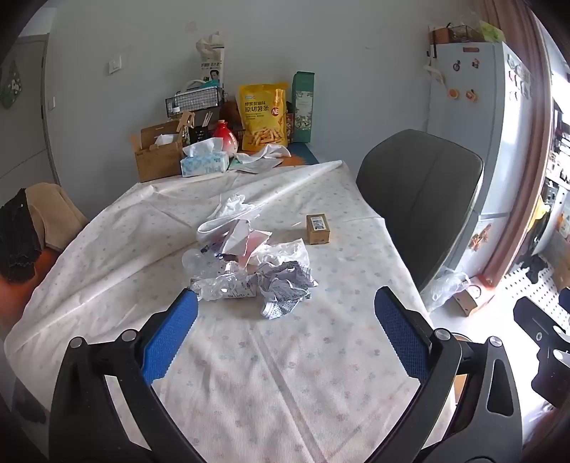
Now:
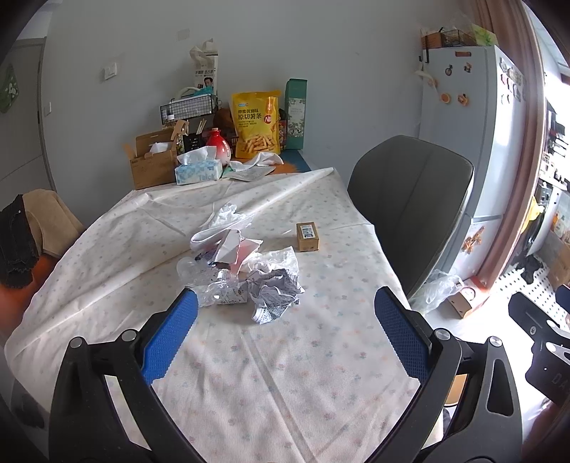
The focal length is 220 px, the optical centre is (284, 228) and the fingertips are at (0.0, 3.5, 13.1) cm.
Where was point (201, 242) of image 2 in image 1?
[208, 233]
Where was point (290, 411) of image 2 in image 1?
[301, 412]
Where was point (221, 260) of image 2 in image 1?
[229, 252]
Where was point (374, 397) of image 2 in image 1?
[389, 396]
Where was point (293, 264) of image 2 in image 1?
[304, 256]
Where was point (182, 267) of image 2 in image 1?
[188, 259]
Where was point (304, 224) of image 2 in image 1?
[315, 216]
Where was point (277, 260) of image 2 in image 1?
[287, 252]
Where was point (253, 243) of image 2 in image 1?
[263, 234]
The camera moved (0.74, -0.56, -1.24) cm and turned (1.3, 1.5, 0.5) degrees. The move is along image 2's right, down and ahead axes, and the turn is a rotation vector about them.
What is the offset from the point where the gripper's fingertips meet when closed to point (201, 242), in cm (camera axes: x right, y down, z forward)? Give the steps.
Match in image 1: (208, 233)
Lens distortion: small
Without the rotation = (208, 233) rotated by (-1.3, -1.5, -0.5) degrees = (201, 239)
Shift in y = 239 - 242 = -3 px, too small to triangulate
Depth ~ 25.8 cm
Right of the camera ~ -10.3 cm
Down from the camera ~ 1.8 cm
From the fingertips = (right, down, depth) - fingertips = (-10.3, 1.8, 25.8) - (0.0, 3.5, 13.1) = (-10.3, -1.7, 12.7) cm
Between the fingers? no
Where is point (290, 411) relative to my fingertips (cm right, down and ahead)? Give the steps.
Match in image 1: (301, 412)
Lens distortion: too large to triangulate
Depth ~ 15.3 cm
Right of the camera ~ 0.6 cm
Down from the camera ~ 17.3 cm
From the fingertips = (right, down, depth) - fingertips = (0.6, 17.3, 15.3) - (0.0, 3.5, 13.1) = (0.6, 13.8, 2.2) cm
Between the fingers? no
